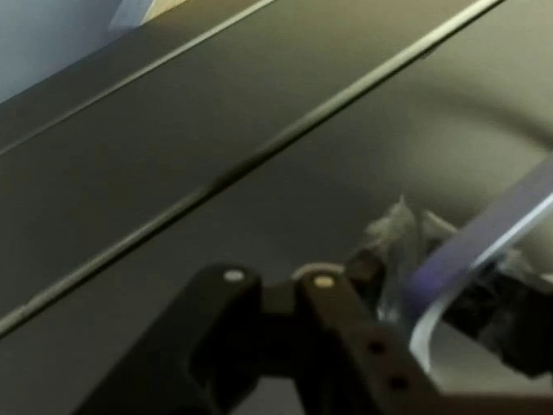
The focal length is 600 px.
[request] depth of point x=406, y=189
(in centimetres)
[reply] 20.3
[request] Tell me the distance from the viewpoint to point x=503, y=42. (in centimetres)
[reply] 24.4
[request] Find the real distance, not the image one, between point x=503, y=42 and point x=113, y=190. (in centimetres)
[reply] 16.8
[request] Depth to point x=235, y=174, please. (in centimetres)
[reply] 22.5
